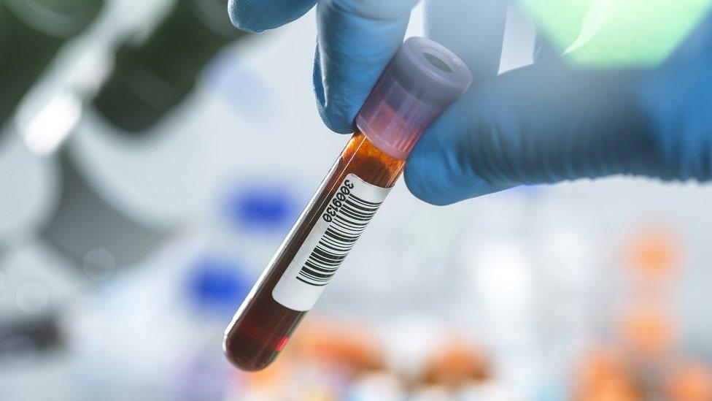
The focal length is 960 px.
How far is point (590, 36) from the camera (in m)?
0.185
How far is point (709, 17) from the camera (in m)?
0.178
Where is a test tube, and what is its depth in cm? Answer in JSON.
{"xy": [346, 198], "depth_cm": 19.8}
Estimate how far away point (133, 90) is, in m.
0.295
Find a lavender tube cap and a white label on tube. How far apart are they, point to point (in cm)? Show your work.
Lavender tube cap: at (411, 96), depth ≈ 19.6 cm
White label on tube: at (329, 242), depth ≈ 20.1 cm
Difference across the image ≈ 3.4 cm
Depth difference = 20.1 - 19.6 = 0.5 cm
Distance = √(difference across the image² + depth difference²) = √(3.4² + 0.5²) = 3.4 cm
